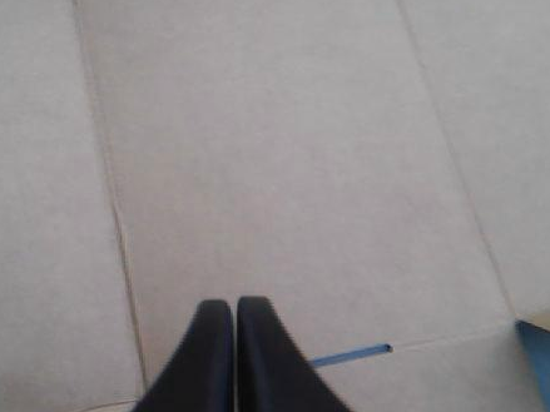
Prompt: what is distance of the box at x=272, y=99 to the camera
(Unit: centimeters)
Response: about 32.1 centimeters

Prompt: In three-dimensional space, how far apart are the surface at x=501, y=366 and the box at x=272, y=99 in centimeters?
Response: about 16.8 centimeters

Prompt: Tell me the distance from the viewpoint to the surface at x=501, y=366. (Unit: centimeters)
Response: about 30.0 centimeters

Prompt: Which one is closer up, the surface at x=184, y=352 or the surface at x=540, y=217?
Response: the surface at x=184, y=352

